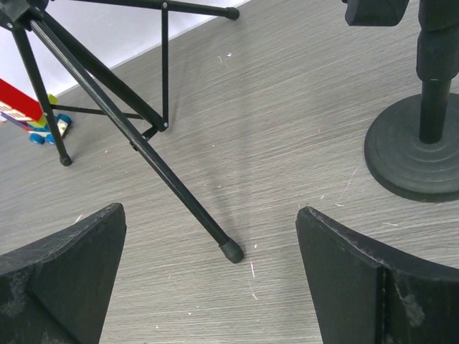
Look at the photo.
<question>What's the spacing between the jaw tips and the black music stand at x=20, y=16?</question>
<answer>25.6 centimeters</answer>
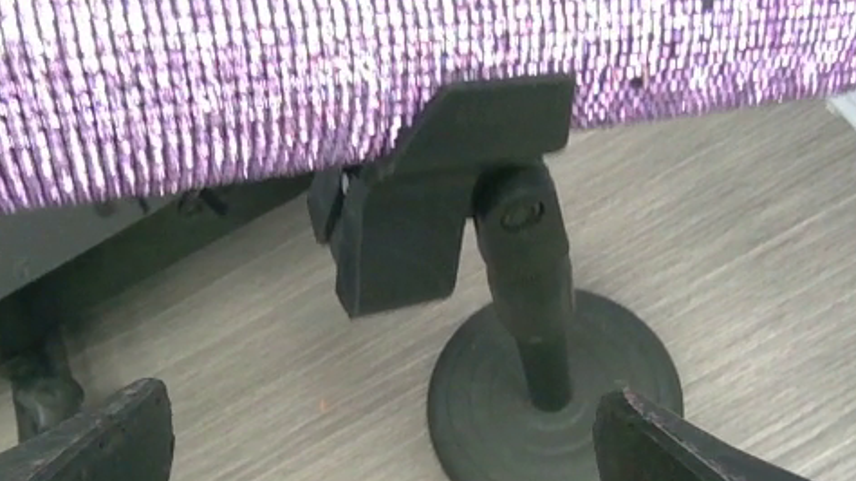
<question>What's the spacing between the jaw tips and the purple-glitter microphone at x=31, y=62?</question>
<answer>8.3 centimeters</answer>
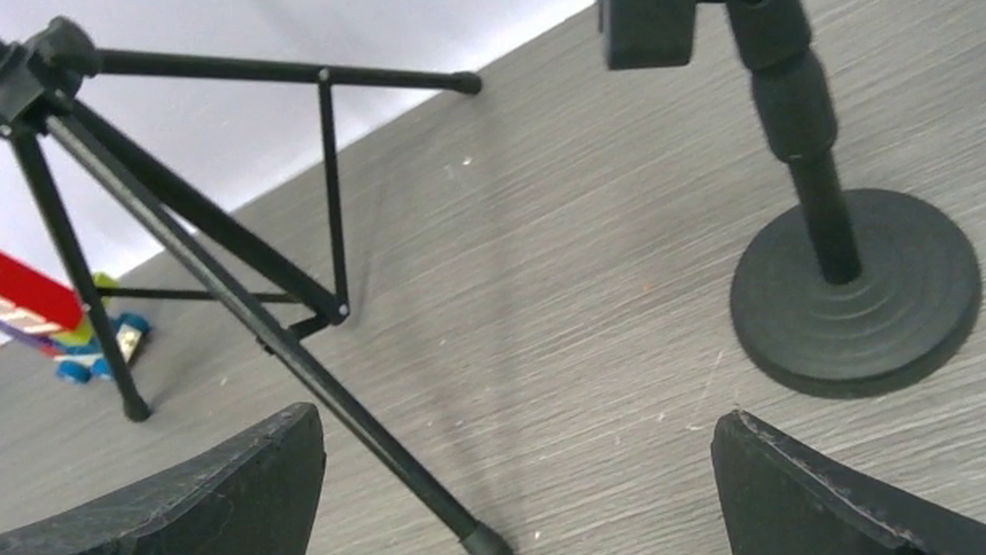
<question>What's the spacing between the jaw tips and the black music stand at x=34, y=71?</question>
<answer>30.6 centimeters</answer>
